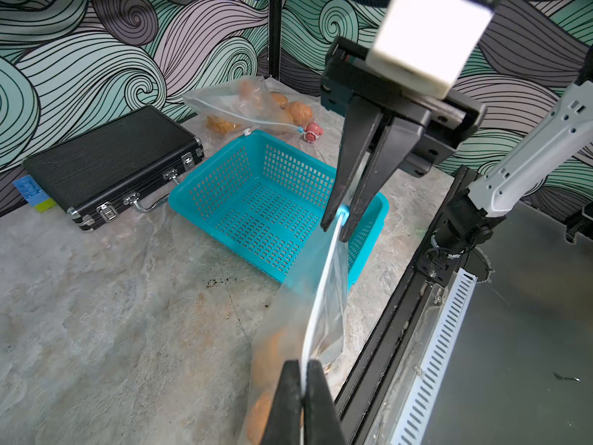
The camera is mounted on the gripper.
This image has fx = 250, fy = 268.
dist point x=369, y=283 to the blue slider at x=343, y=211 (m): 0.383
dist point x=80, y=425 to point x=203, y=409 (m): 0.164
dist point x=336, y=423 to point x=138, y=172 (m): 0.589
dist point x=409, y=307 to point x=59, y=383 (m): 0.593
